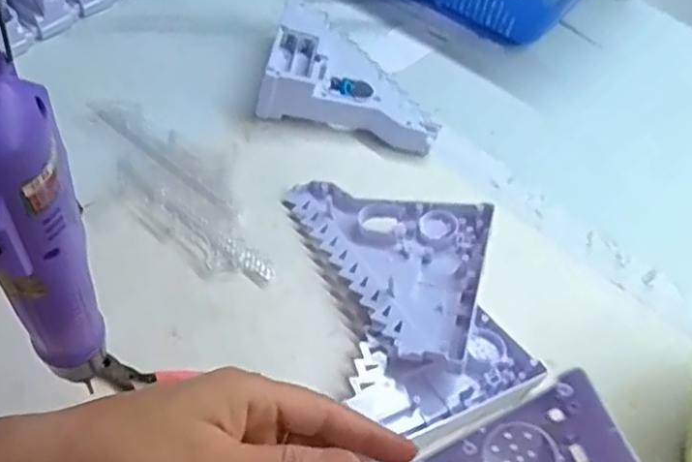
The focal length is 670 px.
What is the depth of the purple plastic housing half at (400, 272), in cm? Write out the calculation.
Edges: (285, 207), (493, 207)
Physical span ≈ 15.3 cm
Span in the image = 493 − 285 = 208 px
Distance = focal length × physical span ÷ span in the image = 670 × 15.3 ÷ 208 = 49.3 cm
